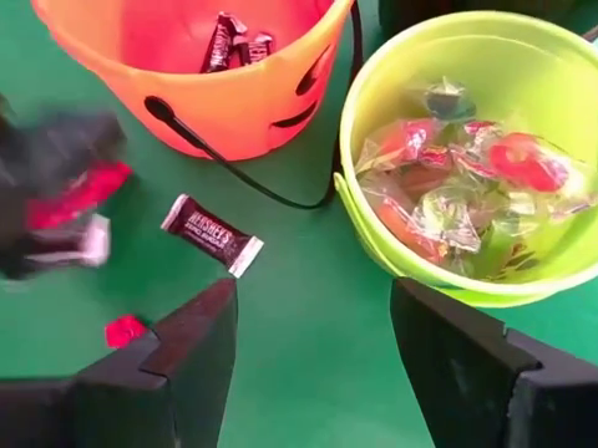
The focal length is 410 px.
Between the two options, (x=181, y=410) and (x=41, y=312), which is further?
(x=41, y=312)

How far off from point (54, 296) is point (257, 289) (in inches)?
5.98

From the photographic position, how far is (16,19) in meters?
0.361

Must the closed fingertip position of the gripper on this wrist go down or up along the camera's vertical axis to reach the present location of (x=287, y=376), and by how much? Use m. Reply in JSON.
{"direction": "down", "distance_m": 0.086}

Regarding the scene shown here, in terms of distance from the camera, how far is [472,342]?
7.1cm

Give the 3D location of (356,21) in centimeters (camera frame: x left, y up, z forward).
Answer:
(-4.8, 16.9, 34.0)

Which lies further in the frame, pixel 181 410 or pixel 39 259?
pixel 39 259

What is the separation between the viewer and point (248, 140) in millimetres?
264

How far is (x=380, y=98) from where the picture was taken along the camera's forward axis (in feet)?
0.753

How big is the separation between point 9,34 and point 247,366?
365mm

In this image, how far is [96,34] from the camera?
25.4 centimetres

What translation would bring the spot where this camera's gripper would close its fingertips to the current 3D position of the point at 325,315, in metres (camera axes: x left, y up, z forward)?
(-0.013, -0.046, 0.178)

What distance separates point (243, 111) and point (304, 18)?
14.4 centimetres

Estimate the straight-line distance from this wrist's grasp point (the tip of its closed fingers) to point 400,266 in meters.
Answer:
0.106

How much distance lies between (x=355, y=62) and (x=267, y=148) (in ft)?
0.368

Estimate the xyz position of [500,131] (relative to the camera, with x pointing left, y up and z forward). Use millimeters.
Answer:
(-119, 55, 244)

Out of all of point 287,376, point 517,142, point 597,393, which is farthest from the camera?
point 287,376

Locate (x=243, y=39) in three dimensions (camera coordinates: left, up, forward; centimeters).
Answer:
(4.6, 15.4, 33.4)

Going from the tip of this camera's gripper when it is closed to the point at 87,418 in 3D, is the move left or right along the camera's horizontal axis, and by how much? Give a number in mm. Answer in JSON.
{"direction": "left", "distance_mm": 26}

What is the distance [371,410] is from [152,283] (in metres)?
0.178

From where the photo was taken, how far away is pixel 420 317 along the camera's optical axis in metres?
0.089

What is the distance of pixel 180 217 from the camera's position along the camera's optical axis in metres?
0.304

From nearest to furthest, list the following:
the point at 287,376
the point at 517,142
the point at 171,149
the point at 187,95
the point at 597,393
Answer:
the point at 597,393
the point at 187,95
the point at 517,142
the point at 287,376
the point at 171,149

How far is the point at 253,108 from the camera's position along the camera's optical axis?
8.71 inches

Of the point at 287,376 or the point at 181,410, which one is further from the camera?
the point at 287,376

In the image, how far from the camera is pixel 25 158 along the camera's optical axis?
0.528ft

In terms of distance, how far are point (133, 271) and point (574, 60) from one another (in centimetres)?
30.6
